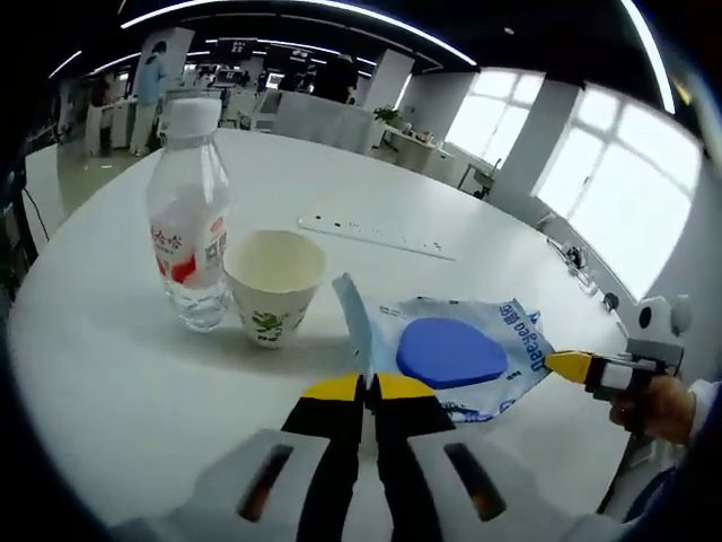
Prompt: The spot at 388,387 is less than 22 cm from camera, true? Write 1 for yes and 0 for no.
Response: 1

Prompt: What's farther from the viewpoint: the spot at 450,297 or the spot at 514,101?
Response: the spot at 514,101

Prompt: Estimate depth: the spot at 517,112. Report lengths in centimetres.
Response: 232.7 cm

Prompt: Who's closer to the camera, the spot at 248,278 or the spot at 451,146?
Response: the spot at 248,278

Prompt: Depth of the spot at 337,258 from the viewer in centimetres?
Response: 31.3 cm

